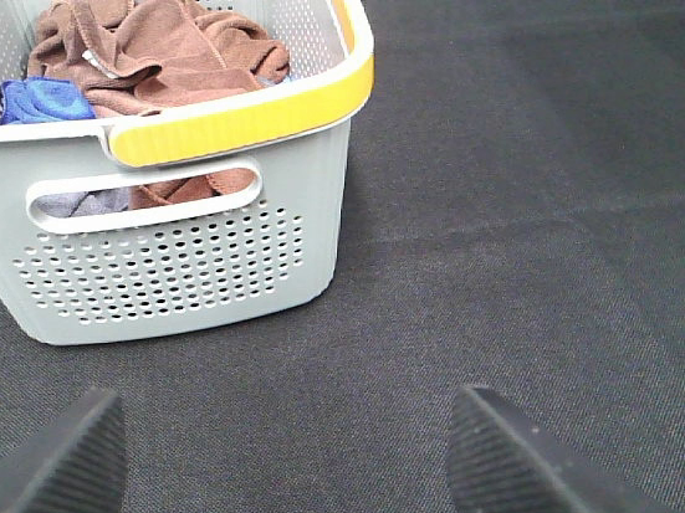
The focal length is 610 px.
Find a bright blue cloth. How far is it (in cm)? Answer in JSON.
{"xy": [37, 99], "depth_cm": 48.3}
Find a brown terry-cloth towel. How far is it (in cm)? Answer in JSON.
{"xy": [157, 50], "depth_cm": 56.0}
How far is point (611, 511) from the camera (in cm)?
7.6
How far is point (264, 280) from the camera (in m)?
0.40
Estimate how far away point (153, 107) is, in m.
0.45
